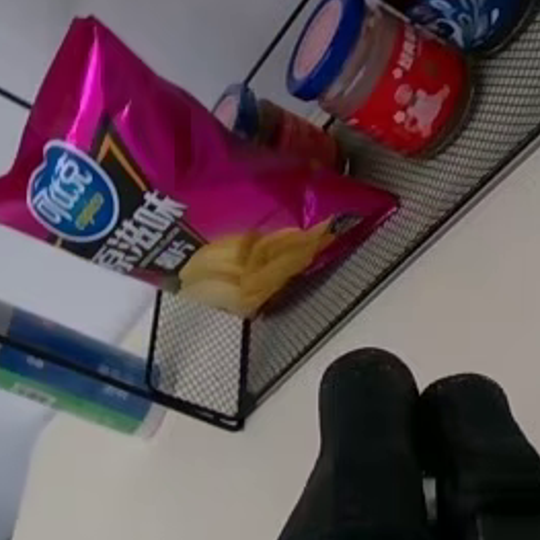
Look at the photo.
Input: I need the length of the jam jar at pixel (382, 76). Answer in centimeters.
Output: The true length of the jam jar at pixel (382, 76), not its pixel size, is 9.0 centimeters.
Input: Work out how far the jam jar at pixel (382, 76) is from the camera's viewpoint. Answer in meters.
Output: Seen from the camera, the jam jar at pixel (382, 76) lies at a depth of 0.380 meters.
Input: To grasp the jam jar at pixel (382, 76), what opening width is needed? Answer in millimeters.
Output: A gripper closing on the jam jar at pixel (382, 76) needs an opening of about 53 millimeters.
